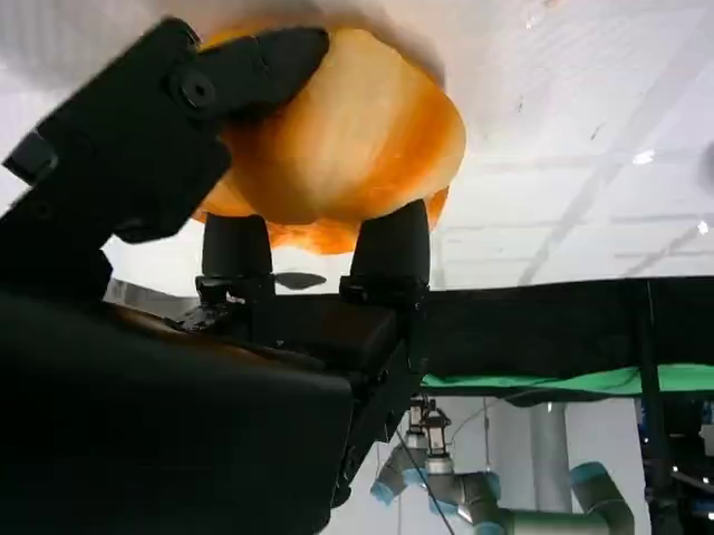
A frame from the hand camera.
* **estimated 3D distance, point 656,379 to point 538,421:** 97.9 centimeters
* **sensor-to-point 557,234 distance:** 30.4 centimeters
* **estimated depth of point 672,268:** 37.8 centimeters
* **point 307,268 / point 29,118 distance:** 24.7 centimeters
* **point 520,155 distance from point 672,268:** 27.4 centimeters
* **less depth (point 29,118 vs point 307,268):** point 29,118
